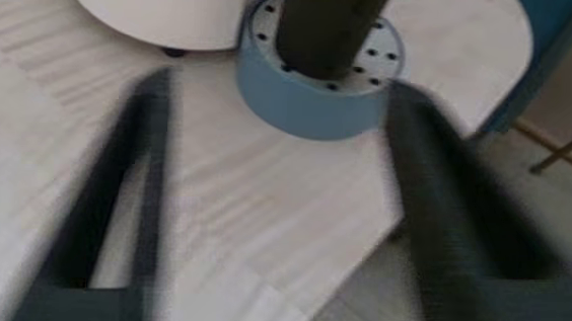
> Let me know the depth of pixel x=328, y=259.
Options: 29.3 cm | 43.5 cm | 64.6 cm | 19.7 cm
43.5 cm
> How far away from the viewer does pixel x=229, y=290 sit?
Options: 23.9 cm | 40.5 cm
40.5 cm
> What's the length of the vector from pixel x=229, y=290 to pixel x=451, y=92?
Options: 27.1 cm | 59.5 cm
27.1 cm
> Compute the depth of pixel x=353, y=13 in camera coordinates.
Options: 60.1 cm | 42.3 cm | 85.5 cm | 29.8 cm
42.3 cm
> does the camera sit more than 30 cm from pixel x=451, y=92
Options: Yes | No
Yes
